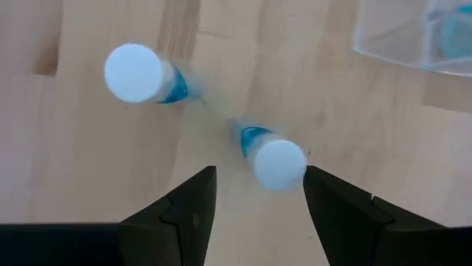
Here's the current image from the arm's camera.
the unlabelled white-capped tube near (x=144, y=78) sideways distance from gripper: 0.046m left.
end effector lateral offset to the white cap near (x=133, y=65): 0.050m left.
